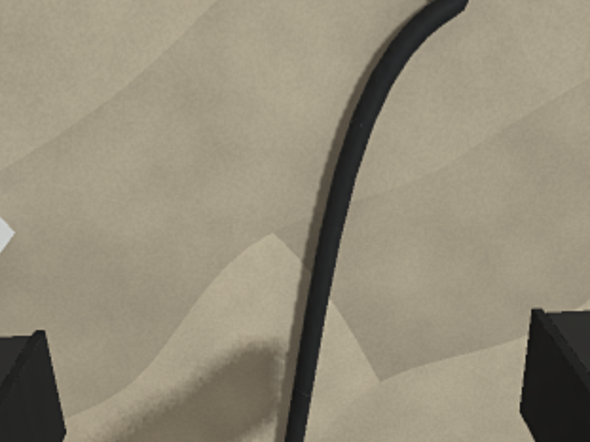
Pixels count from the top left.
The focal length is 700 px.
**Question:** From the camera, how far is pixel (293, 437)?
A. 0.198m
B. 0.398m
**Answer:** A. 0.198m

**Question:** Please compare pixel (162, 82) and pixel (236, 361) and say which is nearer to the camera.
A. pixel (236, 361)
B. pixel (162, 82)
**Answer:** B. pixel (162, 82)

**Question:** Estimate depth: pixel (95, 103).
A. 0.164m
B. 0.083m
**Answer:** A. 0.164m

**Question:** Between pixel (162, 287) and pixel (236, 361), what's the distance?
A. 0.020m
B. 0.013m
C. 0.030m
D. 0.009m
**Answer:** C. 0.030m

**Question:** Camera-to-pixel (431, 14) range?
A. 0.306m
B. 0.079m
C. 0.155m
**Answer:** C. 0.155m

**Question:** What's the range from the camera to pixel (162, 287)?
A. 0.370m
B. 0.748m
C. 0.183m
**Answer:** C. 0.183m

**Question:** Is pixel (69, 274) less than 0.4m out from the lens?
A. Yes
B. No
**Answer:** A. Yes

